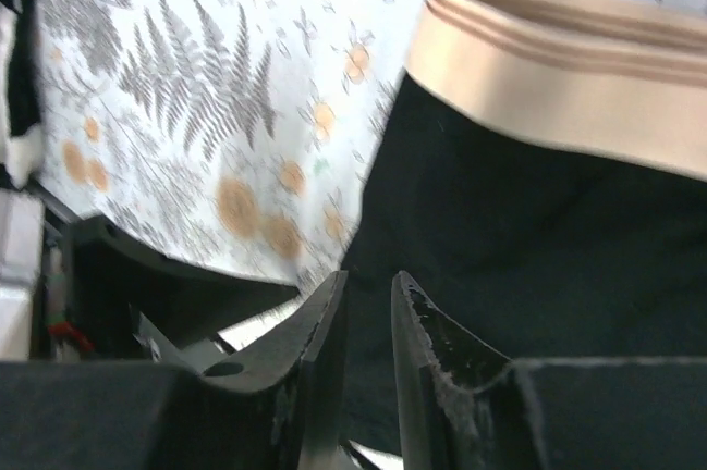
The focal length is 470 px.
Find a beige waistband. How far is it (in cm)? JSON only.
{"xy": [596, 73], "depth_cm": 14.2}
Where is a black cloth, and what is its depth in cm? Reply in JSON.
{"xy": [583, 255], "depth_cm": 17.0}
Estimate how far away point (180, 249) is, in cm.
35.5
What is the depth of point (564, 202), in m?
0.166
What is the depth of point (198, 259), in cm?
34.4
